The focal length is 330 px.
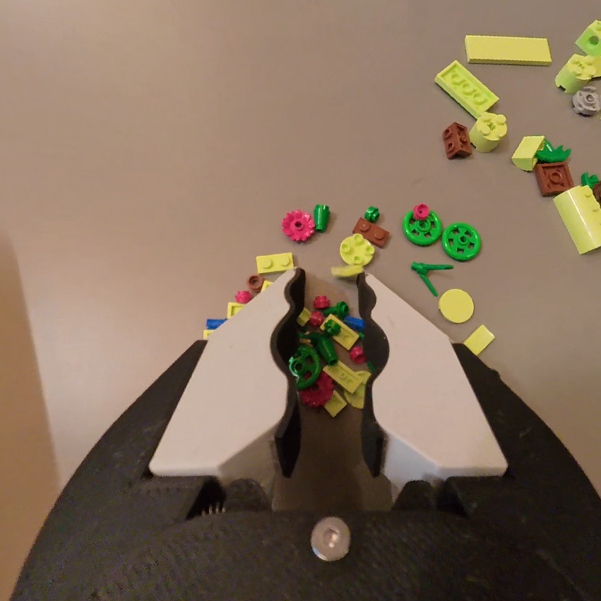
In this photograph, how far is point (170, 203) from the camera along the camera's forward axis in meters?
0.165

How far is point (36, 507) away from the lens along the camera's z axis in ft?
0.445

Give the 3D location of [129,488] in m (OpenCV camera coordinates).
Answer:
(-0.030, 0.034, 0.063)

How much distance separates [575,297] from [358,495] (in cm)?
13.7

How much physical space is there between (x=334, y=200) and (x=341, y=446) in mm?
113

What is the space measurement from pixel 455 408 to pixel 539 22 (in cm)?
24.7

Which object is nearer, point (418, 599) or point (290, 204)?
point (418, 599)

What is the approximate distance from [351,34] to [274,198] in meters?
0.109

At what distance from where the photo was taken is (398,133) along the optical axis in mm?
172

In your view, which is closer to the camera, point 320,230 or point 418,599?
point 418,599

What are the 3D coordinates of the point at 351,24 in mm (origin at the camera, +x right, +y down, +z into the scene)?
(30, -155, 190)

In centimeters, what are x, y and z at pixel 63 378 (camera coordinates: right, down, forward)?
(-9.5, 3.2, 14.7)

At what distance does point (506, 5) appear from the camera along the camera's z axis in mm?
192

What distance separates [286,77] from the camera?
182 mm

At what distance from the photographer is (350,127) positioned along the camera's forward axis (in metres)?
0.174

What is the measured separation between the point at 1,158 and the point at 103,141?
0.045m

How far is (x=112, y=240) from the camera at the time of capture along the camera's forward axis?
162mm

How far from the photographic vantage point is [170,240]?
0.527ft

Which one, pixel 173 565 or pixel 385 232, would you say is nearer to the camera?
pixel 173 565

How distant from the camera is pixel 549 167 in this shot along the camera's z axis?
0.161 m

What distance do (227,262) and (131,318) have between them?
0.047 m
